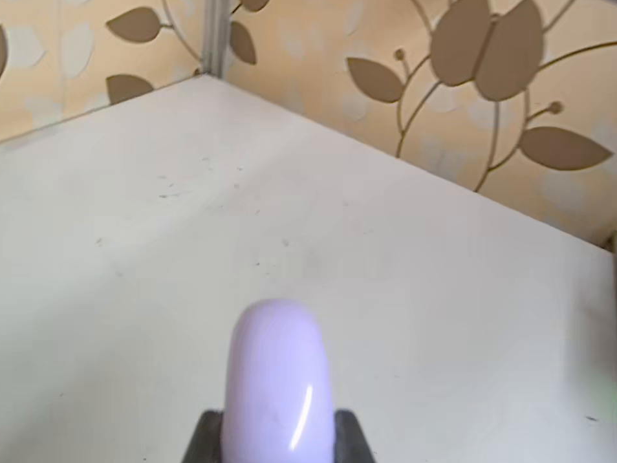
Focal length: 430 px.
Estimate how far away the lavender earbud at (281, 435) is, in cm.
7.6
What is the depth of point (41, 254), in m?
0.413
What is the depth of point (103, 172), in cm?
53.2
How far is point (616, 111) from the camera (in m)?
0.561
